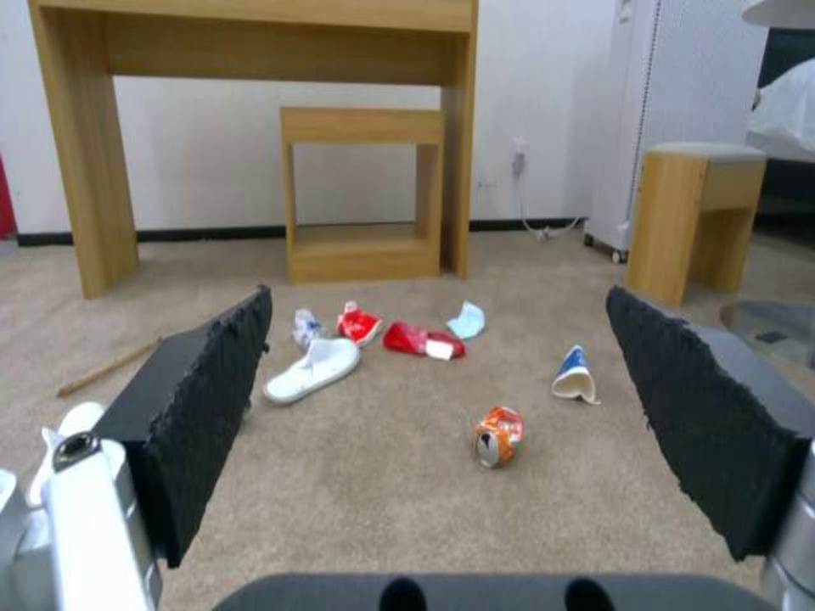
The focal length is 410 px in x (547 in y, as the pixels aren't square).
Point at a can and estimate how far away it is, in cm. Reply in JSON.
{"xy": [499, 434], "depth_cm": 75.8}
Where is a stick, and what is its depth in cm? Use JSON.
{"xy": [98, 374], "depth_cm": 96.5}
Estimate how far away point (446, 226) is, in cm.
170.0
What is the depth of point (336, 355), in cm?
101.0
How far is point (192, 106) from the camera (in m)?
1.843
